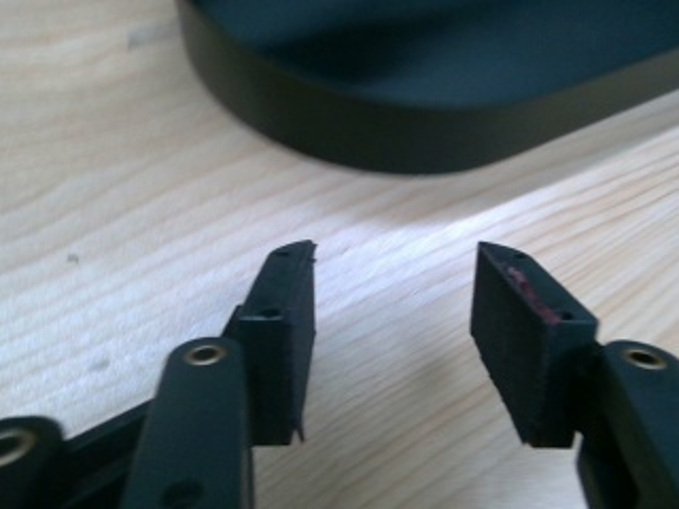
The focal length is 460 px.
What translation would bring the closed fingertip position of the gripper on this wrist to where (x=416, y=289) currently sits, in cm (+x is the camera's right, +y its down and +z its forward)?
(0.9, 0.2, 1.3)

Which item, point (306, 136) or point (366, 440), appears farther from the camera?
point (306, 136)

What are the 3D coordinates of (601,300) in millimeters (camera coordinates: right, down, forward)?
(75, 13, 130)

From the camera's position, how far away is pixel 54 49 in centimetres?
15.7

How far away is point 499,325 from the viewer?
8.5cm

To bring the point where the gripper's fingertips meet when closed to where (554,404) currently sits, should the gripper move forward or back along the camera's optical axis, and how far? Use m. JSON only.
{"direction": "back", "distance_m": 0.042}

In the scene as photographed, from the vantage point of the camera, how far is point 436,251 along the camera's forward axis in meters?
0.133

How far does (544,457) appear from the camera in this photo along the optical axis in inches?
4.23

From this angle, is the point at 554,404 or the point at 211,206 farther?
the point at 211,206

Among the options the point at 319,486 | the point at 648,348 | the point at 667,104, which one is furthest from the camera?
the point at 667,104

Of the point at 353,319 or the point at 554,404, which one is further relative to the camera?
the point at 353,319

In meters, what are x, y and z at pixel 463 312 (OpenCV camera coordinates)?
(0.034, 0.016, 0.124)

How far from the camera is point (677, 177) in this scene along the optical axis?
15.7 centimetres

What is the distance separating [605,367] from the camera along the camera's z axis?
0.210 feet

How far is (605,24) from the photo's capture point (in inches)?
7.70

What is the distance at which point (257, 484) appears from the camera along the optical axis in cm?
9.9

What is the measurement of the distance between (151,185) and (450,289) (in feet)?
0.297

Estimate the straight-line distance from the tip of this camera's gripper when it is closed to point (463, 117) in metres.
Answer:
0.051

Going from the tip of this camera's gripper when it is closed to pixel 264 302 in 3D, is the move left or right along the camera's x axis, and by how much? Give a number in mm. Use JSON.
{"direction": "left", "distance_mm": 25}

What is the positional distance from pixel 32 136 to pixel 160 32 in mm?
60

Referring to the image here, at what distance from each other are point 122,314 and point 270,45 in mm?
108

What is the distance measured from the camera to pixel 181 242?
0.414ft

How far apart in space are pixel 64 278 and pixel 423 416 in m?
0.096

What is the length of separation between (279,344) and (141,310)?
0.059 metres

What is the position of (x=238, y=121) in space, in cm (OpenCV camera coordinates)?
(-3.3, -4.3, 15.0)

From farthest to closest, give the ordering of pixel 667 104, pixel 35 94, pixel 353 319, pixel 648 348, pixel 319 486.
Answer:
pixel 667 104
pixel 35 94
pixel 353 319
pixel 319 486
pixel 648 348

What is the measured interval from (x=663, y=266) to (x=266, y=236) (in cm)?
12.0
